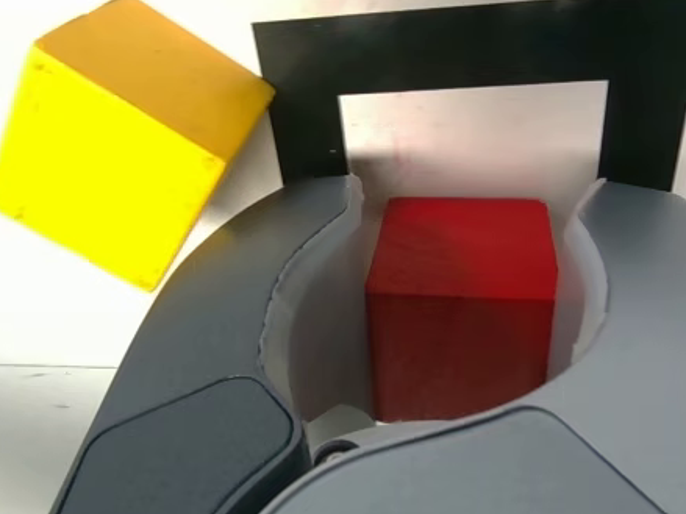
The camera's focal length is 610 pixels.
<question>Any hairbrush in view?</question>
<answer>No.</answer>
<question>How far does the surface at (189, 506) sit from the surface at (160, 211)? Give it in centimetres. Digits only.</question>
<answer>7.1</answer>
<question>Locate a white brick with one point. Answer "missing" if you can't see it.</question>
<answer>missing</answer>
